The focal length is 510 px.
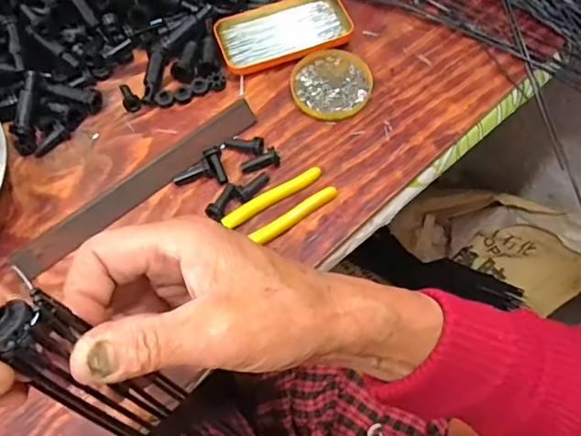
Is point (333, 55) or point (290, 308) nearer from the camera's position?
point (290, 308)

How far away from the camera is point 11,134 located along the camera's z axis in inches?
20.45

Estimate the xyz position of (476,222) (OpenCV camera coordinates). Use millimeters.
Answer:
(422, 9, 1157)

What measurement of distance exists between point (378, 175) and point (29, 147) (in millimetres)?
355

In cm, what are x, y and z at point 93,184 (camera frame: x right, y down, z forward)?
(-19.4, -3.3, 50.4)

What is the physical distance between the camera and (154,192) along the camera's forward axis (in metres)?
0.494

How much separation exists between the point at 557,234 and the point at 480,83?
719 mm

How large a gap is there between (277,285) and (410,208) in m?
0.946

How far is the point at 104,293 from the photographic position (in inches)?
8.66

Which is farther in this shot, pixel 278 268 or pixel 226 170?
pixel 226 170

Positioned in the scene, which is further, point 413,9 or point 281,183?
point 413,9

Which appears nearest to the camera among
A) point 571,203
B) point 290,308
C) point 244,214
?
point 290,308

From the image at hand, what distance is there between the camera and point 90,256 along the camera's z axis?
216 millimetres

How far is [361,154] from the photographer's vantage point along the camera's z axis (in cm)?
50.5

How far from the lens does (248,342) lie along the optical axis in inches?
7.97

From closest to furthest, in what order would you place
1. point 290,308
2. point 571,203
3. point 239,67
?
point 290,308 < point 239,67 < point 571,203

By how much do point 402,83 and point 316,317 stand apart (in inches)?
15.46

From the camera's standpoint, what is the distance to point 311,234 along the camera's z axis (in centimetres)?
47.1

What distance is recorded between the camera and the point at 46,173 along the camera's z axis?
514mm

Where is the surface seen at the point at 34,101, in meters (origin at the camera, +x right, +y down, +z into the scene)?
(-0.263, -0.120, 0.526)

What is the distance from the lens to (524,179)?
1268 millimetres

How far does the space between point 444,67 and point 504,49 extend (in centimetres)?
6.8

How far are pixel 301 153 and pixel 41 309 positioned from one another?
357 mm
